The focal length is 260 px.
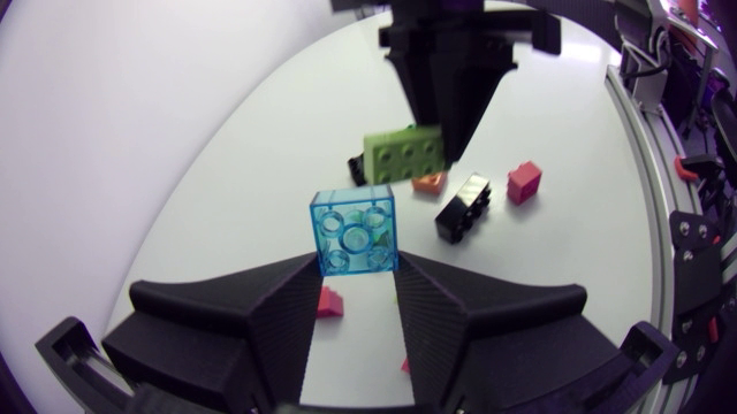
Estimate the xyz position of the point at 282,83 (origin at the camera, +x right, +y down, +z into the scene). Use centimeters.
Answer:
(-19.8, -28.0, 65.0)

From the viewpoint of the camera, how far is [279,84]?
0.656 metres

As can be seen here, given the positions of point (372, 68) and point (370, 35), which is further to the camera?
point (370, 35)

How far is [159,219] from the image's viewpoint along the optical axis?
1.625 ft

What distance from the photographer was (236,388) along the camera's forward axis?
30 mm

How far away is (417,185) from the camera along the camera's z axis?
27.6 centimetres

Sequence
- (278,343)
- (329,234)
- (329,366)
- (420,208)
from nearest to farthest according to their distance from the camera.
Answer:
(278,343)
(329,234)
(329,366)
(420,208)

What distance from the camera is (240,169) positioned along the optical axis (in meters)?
0.458

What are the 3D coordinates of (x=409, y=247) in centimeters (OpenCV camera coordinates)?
(5.2, 5.9, 24.7)

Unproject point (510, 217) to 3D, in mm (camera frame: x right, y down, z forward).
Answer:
(150, 30, 222)

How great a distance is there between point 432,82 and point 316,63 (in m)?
0.555

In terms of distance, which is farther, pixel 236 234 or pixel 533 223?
pixel 236 234

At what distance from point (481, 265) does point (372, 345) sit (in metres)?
0.121

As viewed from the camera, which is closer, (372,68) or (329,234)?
(329,234)

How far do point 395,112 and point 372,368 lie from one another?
339 mm

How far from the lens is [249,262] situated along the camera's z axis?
0.311 m

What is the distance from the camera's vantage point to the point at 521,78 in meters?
0.330

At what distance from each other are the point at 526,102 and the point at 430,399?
0.374m

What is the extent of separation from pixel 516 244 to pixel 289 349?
8.67 inches

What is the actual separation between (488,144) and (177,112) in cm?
68.1

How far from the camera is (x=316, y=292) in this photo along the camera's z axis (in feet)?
0.311

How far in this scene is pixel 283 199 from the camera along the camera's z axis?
359 millimetres

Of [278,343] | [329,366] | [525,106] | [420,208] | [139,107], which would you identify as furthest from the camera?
[139,107]
